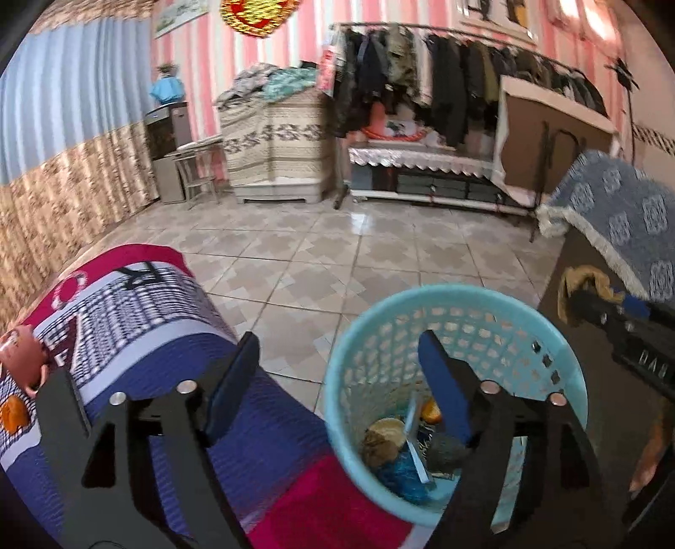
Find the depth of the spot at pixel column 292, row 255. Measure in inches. The depth is 51.1 in.
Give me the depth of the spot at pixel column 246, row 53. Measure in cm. About 161.0 cm.
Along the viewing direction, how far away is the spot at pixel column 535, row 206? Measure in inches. 52.6 in.
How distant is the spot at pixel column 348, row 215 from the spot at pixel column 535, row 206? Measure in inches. 51.4 in
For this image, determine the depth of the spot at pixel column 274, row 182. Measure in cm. Approximately 178.9 cm.
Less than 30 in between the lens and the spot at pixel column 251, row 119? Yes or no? no
